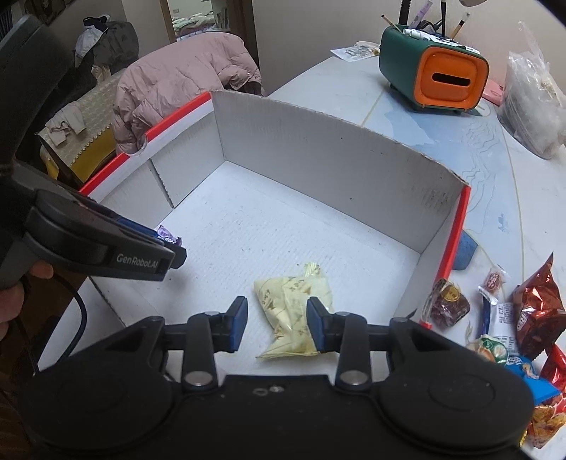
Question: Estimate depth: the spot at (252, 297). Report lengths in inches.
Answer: about 9.3 inches

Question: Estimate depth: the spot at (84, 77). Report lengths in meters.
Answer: about 1.051 meters

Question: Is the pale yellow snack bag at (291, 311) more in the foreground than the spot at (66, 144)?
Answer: yes

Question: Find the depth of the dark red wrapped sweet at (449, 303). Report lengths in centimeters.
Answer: about 19.3 centimeters

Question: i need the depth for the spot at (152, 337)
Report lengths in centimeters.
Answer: about 7.4 centimeters

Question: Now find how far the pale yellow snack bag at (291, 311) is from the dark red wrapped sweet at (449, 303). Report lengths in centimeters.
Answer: about 14.1 centimeters

